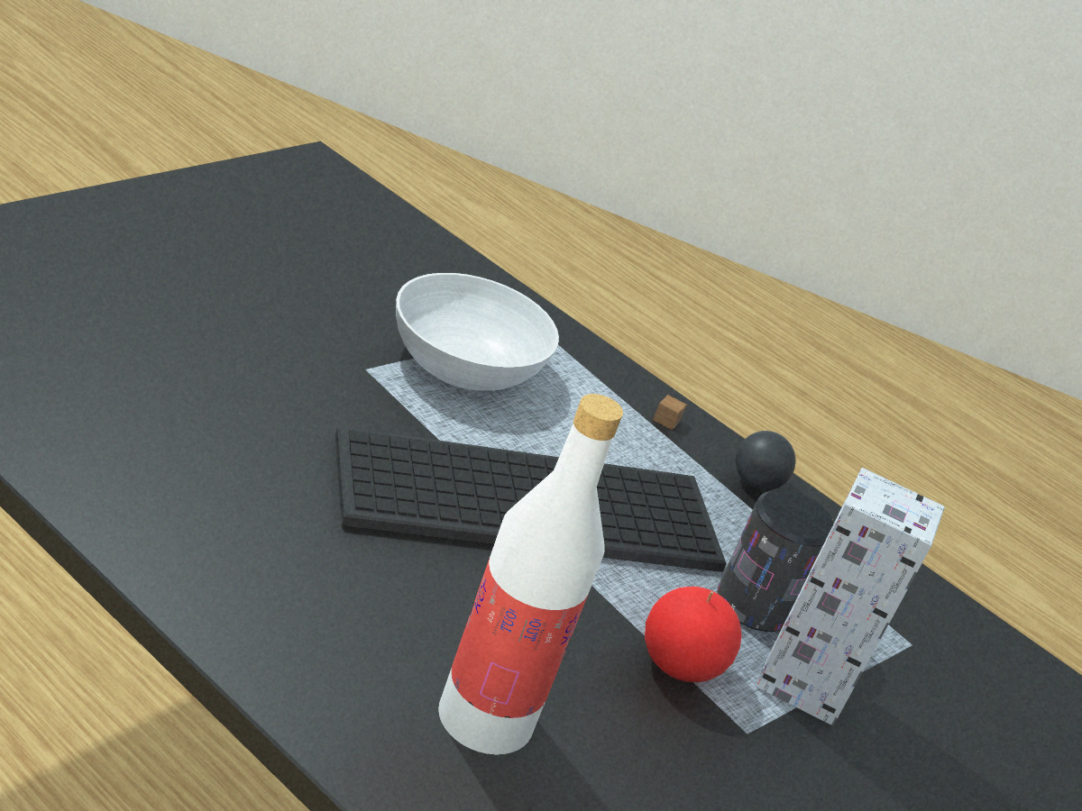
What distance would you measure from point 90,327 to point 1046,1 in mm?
2730

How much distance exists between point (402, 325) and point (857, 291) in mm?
2650

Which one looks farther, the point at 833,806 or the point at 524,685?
the point at 833,806

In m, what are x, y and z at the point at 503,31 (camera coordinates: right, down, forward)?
(-0.094, -0.942, 3.949)

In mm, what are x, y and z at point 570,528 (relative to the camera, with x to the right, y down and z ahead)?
(20, 85, 1081)

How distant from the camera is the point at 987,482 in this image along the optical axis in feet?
11.52

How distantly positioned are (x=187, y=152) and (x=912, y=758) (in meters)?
2.80

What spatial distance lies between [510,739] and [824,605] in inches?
11.16

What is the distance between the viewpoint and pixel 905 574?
4.046ft

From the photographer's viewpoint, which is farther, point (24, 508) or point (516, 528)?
point (24, 508)

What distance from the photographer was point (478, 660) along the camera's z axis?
114.7 centimetres

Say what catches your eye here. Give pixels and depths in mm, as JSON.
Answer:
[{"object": "keyboard", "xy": [498, 478], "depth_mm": 1446}, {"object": "can", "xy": [774, 558], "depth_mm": 1353}]

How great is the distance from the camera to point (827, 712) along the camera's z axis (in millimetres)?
1318

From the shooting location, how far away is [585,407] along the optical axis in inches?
41.32

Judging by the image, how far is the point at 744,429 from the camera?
11.158 feet

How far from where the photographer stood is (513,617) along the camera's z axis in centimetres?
111.4

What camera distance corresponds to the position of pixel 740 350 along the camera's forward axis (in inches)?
145.22

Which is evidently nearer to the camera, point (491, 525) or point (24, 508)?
point (24, 508)
